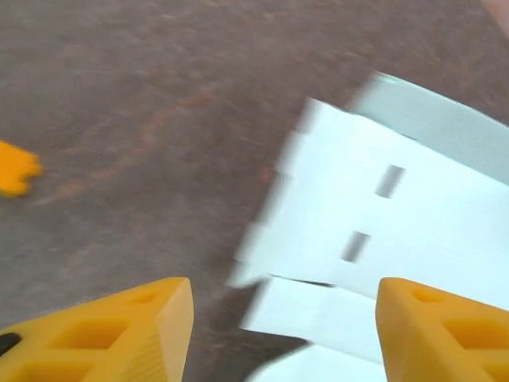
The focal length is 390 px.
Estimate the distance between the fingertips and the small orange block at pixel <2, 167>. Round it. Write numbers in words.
Twenty-six centimetres.
